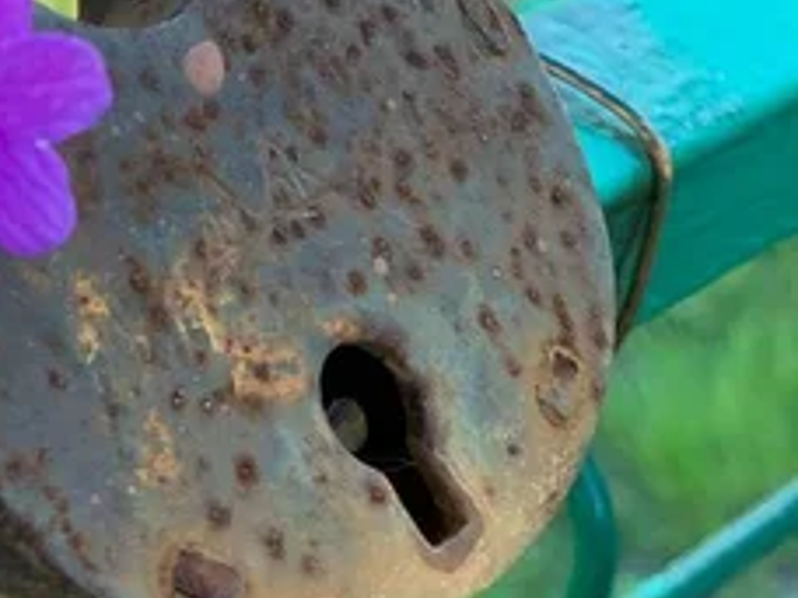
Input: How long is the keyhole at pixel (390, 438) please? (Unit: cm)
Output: ~2 cm
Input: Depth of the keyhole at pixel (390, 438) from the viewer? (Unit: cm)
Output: ~35 cm
